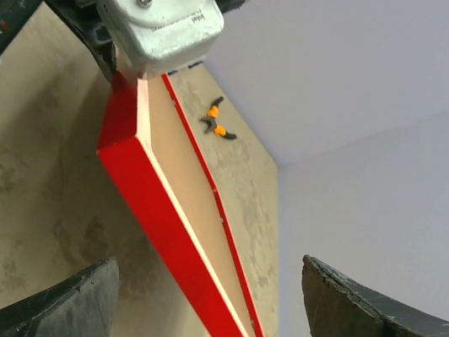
Query: The red rail at [163, 215] sits on which side of the fingers, left or right?
Options: left | right
Result: left
Query: if the hand moves 0.02 m straight ahead, does it still fall short of the red rail at [163, 215]
Options: Yes | No
Result: Yes
